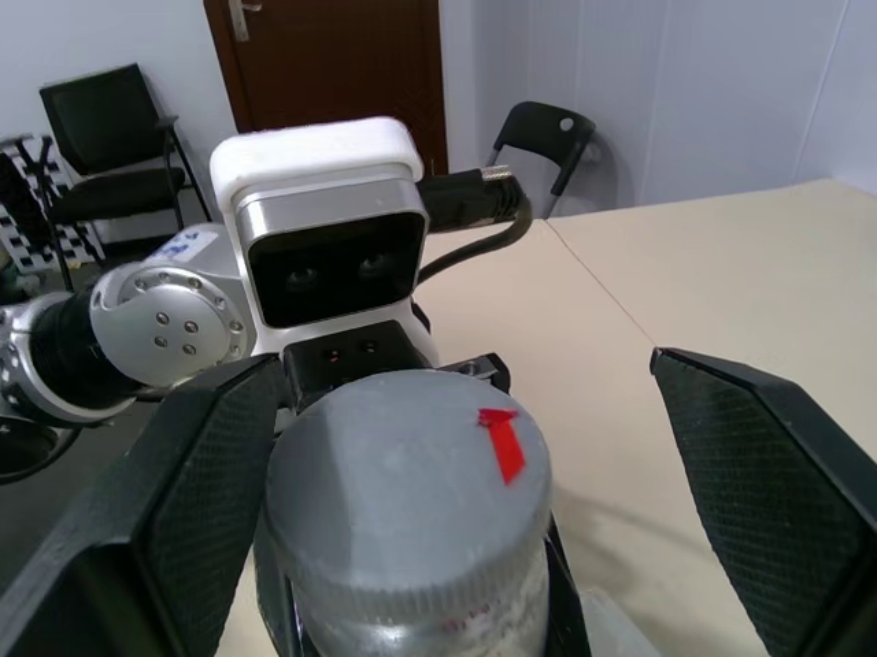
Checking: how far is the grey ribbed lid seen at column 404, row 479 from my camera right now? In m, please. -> Approximately 0.078 m.
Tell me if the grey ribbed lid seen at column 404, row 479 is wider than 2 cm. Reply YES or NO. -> YES
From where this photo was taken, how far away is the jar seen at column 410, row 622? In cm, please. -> It's 6.8 cm away.
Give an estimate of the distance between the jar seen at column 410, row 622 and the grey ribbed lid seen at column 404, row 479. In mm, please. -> Roughly 18 mm.
